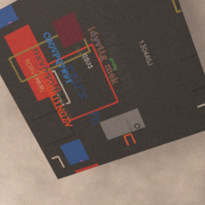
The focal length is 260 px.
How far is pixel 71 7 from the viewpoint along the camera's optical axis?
0.845 ft

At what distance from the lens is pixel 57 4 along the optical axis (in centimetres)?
25.7

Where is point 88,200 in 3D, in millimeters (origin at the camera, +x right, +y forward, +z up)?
(-24, 455, -168)

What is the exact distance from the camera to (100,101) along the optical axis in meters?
0.291

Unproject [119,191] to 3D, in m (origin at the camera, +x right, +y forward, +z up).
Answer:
(0.028, 0.444, -0.147)

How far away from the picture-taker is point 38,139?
312mm

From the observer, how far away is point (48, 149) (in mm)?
316

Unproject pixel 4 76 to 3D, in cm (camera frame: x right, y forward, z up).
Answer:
(-11.1, 28.7, 3.0)

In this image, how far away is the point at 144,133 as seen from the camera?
0.302 metres

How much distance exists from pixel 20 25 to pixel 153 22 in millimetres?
138

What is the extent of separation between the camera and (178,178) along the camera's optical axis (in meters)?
0.429

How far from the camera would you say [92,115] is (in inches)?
11.71

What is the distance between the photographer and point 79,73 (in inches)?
11.08
